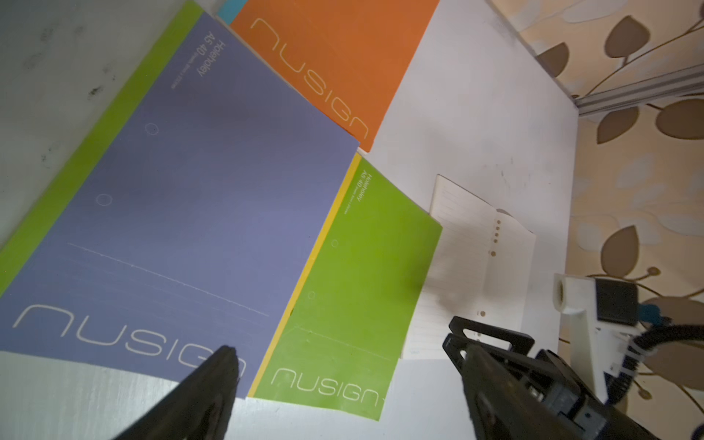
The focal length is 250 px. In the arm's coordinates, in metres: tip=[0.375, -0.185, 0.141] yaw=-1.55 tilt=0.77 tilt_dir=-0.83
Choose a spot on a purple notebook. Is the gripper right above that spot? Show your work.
Purple notebook: pixel (209, 191)
Where the gripper would land: (261, 288)
Error right in the image ≈ -0.036 m
Error up in the image ≈ 0.070 m
Image right, in the arm's axes = (cos(yaw), sin(yaw)) = (cos(-1.55), sin(-1.55)) = (0.021, -1.000)
Image up, in the arm's axes = (-sin(yaw), cos(yaw)) = (1.000, 0.021)
Move = error right × image right + error up × image up = -0.036 × (0.021, -1.000) + 0.070 × (1.000, 0.021) = (0.069, 0.037) m
New position = tip + move = (0.375, -0.185) + (0.069, 0.037) = (0.444, -0.148) m
Distance to move = √(0.069² + 0.037²) = 0.078 m
Lined up (within 0.02 m)? 0.078 ≥ 0.02, so no
